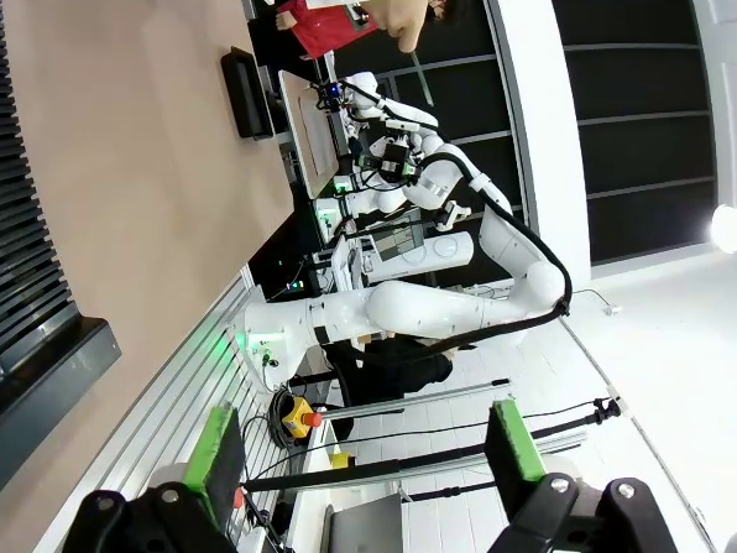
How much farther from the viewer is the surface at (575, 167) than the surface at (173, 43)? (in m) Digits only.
3.84
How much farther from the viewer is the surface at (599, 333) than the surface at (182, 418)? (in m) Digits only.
3.35
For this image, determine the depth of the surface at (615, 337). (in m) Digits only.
3.87
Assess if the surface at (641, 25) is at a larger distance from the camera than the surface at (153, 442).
yes
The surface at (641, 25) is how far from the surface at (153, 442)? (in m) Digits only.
5.73
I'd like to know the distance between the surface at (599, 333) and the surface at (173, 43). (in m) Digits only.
4.41
